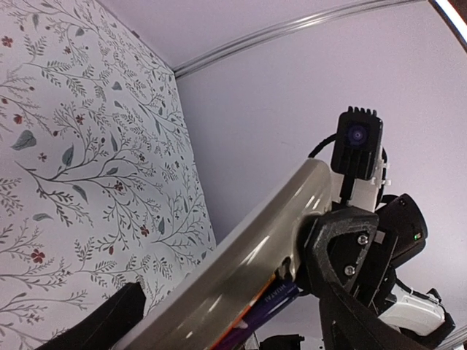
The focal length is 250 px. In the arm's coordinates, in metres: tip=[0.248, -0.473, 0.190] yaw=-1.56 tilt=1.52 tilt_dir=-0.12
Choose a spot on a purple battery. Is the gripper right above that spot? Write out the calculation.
Purple battery: pixel (281, 293)
Going straight down, the gripper lands at: (232, 300)
Offset right in the picture ≈ 0.005 m
Offset up in the picture ≈ 0.001 m
Picture right, in the arm's axes = (cos(yaw), sin(yaw)) = (cos(-1.56), sin(-1.56)) = (0.011, -1.000)
Picture up, in the arm's axes = (-sin(yaw), cos(yaw)) = (1.000, 0.011)
Move = offset right × picture right + offset up × picture up = 0.005 × (0.011, -1.000) + 0.001 × (1.000, 0.011) = (0.001, -0.005) m
Goal = tip + move = (0.248, -0.473) + (0.001, -0.005) = (0.249, -0.478) m
Distance to move = √(0.001² + (-0.005)²) = 0.005 m
Lined up (within 0.02 m)? 0.005 < 0.02, so yes
